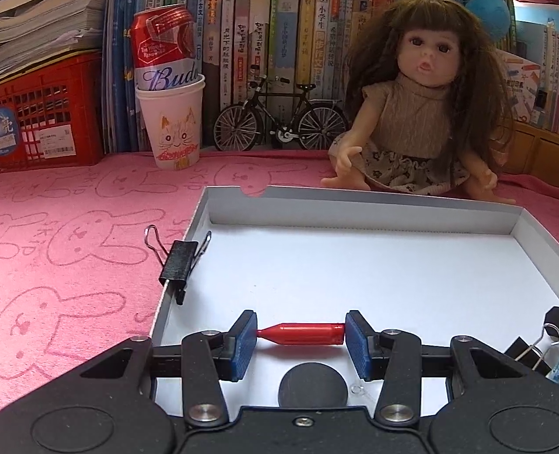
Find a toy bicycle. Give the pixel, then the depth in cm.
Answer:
(282,117), 39.7 cm

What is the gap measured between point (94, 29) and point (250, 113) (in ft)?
0.77

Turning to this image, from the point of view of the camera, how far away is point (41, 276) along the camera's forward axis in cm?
20.1

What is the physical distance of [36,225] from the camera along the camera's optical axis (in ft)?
0.84

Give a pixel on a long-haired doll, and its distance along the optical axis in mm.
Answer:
(420,108), 303 mm

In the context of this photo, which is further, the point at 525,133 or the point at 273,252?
the point at 525,133

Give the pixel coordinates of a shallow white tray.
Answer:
[363,209]

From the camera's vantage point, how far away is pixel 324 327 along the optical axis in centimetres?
15.9

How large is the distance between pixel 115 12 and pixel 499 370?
461mm

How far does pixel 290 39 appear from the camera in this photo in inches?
14.60

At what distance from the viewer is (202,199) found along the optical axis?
23.5cm

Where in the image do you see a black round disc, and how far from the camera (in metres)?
[312, 387], 0.140 metres

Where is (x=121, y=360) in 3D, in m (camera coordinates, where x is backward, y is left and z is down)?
(-0.085, 0.049, 0.040)

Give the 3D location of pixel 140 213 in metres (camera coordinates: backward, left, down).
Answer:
(-0.278, 0.127, -0.013)

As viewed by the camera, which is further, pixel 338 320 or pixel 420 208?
pixel 420 208

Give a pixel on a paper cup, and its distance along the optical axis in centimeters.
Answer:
(170, 126), 32.1 centimeters

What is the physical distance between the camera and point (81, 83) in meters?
0.32

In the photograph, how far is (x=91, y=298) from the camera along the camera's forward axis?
0.623ft

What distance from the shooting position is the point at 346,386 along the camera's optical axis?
14.0cm

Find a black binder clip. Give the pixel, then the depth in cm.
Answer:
[527,355], 14.2 cm

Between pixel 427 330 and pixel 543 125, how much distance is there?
0.43 meters

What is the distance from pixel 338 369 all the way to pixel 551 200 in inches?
17.38

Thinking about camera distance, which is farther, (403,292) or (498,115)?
(498,115)
